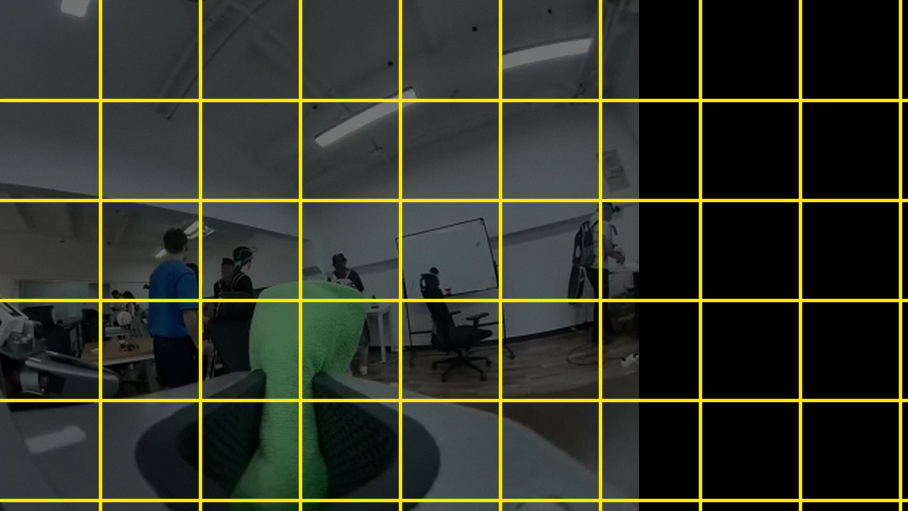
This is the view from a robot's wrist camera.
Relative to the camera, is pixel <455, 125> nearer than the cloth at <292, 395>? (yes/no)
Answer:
No
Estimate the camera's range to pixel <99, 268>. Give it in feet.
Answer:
11.9 ft
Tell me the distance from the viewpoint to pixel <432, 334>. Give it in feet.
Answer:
7.1 ft
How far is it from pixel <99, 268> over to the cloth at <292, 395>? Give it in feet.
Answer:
20.8 ft
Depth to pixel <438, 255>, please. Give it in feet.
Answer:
8.8 ft
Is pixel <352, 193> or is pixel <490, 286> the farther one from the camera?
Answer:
Pixel <352, 193>
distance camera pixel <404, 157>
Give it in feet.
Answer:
10.6 ft
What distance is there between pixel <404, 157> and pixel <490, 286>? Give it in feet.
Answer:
7.4 ft
